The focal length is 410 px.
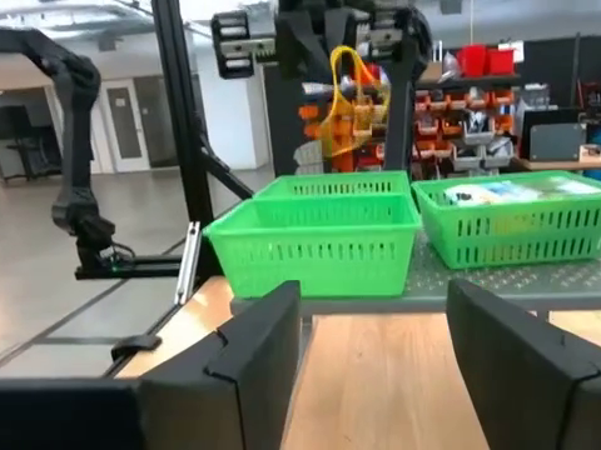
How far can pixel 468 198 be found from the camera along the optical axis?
1.069ft

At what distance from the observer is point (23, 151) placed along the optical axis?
511.5 cm

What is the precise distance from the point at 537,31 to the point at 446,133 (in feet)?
9.948

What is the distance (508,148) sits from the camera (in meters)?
2.008

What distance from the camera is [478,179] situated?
15.30 inches

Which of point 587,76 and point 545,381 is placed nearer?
point 545,381

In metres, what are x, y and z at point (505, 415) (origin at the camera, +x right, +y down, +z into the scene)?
(0.039, 0.036, 0.073)

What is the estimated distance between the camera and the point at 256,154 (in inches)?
190.09

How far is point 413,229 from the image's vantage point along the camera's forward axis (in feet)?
0.850

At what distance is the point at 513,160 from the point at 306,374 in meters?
1.998

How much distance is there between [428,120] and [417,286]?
6.647 ft

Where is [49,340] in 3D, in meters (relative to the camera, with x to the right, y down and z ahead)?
(-1.335, 0.621, 2.249)

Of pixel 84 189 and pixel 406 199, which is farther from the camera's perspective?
pixel 84 189

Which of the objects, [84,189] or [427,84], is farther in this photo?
[427,84]

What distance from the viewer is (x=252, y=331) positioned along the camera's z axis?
7.4 centimetres

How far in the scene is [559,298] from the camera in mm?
262

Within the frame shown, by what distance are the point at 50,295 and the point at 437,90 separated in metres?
2.820

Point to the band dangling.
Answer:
(344, 76)
